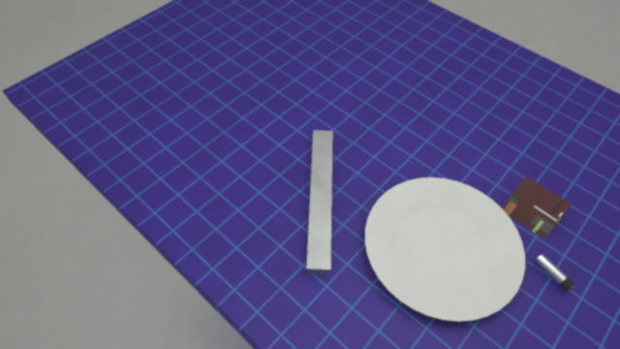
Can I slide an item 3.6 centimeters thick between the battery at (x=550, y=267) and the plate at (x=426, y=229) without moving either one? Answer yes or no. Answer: No
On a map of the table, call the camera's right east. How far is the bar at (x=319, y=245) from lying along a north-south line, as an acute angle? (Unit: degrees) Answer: 1
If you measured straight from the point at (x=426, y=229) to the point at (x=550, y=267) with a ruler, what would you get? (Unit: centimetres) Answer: 15.7
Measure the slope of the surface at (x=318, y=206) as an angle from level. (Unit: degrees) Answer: 0
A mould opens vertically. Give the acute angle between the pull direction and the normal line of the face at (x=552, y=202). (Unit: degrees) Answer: 28
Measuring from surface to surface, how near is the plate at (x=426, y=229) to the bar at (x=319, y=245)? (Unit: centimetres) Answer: 4.4
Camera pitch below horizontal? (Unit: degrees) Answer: 54
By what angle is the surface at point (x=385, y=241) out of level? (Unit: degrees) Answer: 16
